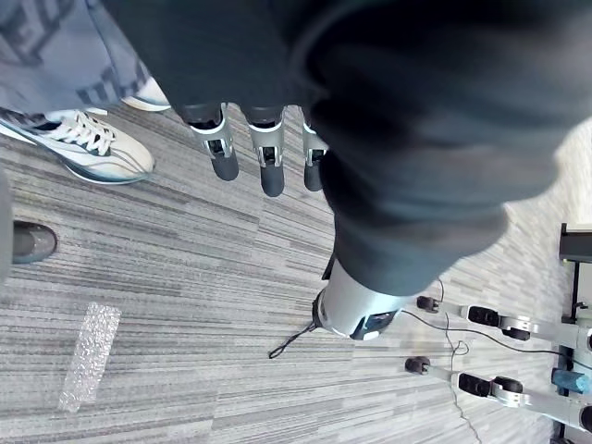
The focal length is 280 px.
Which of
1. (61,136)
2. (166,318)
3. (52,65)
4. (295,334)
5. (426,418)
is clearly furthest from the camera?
(426,418)

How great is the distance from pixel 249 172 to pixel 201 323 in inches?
15.11

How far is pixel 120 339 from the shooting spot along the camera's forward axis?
0.561 meters

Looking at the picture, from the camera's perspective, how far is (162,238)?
599 millimetres

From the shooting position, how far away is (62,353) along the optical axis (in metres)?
0.506

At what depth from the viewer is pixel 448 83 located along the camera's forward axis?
53mm

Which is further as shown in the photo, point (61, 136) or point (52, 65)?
point (61, 136)

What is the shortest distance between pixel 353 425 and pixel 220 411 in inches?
21.57

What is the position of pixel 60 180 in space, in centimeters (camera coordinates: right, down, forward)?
(-42.7, -8.9, 49.4)

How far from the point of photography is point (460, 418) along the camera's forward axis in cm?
154.9

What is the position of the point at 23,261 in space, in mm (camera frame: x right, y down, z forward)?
(-468, 50, 468)

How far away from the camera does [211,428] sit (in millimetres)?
682

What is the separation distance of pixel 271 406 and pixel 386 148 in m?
0.887

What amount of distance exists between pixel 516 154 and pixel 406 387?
1.382 metres

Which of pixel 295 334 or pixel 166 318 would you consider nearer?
pixel 166 318

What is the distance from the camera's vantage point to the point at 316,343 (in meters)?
0.880

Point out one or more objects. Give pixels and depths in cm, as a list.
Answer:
- strip (89, 356): 53.1 cm

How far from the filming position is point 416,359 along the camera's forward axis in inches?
47.43
